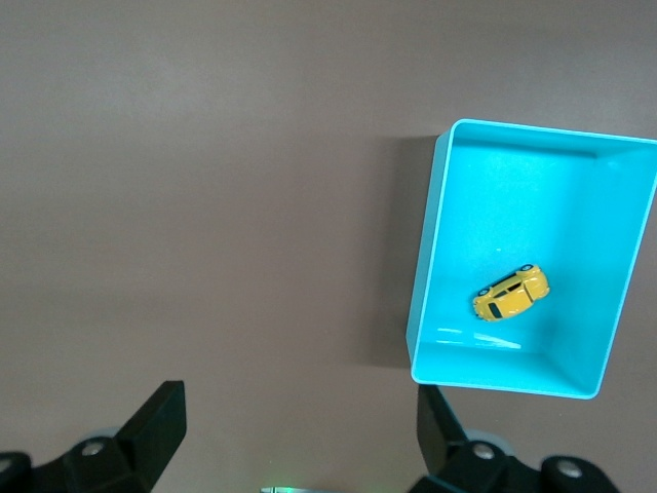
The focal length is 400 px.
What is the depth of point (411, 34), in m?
0.503
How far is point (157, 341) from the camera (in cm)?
59.4
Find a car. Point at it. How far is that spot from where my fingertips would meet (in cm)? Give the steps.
Where the fingertips would meet: pixel (304, 392), depth ≈ 16.4 cm
Car: pixel (514, 293), depth ≈ 53.7 cm
Ahead = object depth - fingertip depth = 53.7 - 16.4 = 37.3 cm
Right of the fingertips ≈ 26.0 cm
Down from the fingertips ≈ 0.1 cm
Distance = √(ahead² + right² + down²) = √(37.3² + 26.0² + 0.1²) = 45.5 cm
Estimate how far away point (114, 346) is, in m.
0.597
